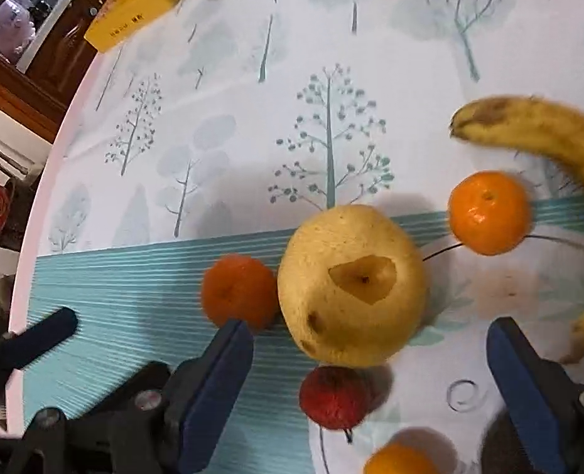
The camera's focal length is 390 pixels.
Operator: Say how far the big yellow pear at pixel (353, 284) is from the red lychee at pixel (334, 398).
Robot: ~55mm.
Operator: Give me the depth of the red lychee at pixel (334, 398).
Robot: ~163mm.
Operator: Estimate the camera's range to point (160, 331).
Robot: ~267mm.
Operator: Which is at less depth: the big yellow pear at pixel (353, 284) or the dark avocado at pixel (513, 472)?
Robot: The dark avocado.
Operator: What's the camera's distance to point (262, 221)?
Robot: ~251mm.
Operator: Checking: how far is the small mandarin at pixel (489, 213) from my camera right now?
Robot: ~152mm.
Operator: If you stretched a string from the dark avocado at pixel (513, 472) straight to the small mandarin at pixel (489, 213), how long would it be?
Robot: ~110mm.
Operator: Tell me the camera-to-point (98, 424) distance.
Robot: ~74mm.
